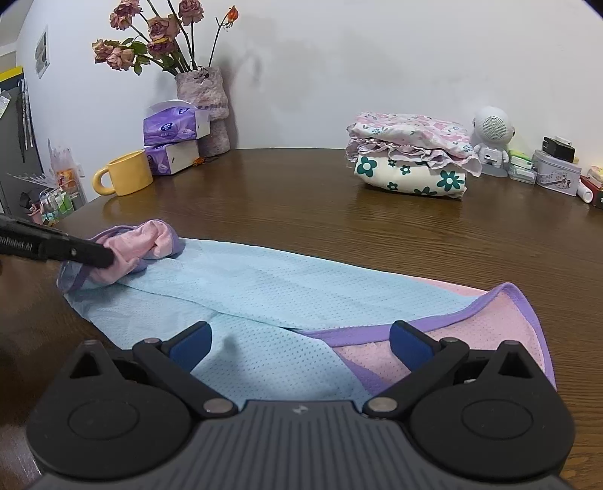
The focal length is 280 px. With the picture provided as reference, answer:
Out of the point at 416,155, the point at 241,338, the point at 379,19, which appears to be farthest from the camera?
the point at 379,19

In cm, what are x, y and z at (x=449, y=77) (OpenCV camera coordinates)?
(30.6, -37.3, 44.2)

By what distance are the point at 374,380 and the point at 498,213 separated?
0.304 metres

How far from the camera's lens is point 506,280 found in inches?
8.10

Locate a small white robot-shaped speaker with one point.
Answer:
(490,140)

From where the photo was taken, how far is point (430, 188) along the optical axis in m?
0.331

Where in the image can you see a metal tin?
(558, 177)

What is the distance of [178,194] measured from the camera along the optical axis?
0.413 metres

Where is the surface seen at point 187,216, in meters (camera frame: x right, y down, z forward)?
(-0.151, -0.052, 0.343)

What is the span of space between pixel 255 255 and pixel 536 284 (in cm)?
26.9

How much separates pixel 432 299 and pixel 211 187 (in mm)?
360

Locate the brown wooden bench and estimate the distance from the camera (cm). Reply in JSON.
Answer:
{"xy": [302, 211], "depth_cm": 32.9}

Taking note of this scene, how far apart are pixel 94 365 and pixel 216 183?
0.401 metres

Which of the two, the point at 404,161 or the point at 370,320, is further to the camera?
the point at 404,161

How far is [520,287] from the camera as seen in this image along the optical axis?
7.78 inches

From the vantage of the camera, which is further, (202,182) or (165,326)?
(202,182)

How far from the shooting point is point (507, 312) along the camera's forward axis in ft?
0.562

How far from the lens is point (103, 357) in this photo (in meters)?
0.066

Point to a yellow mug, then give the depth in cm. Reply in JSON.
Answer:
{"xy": [126, 173], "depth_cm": 43.1}

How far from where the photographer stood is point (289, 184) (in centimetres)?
40.4

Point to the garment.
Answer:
(241,287)

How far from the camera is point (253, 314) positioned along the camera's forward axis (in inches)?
7.34
